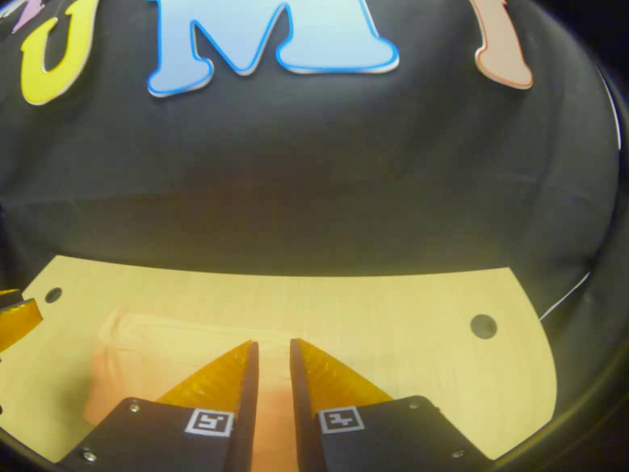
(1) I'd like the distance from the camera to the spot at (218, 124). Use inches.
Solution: 7.9 in
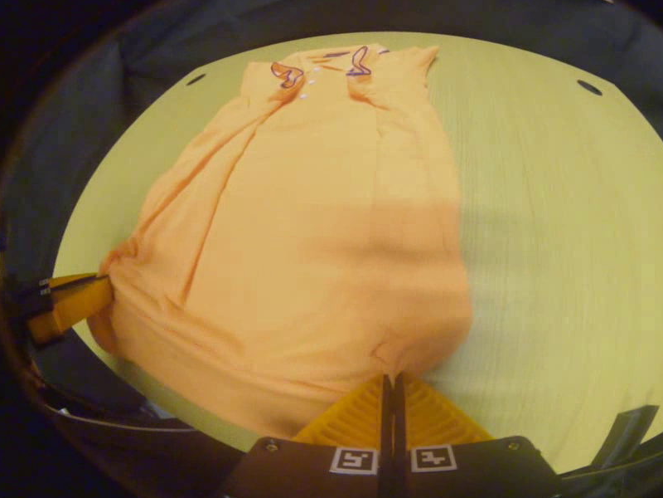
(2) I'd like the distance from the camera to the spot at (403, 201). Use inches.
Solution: 7.4 in
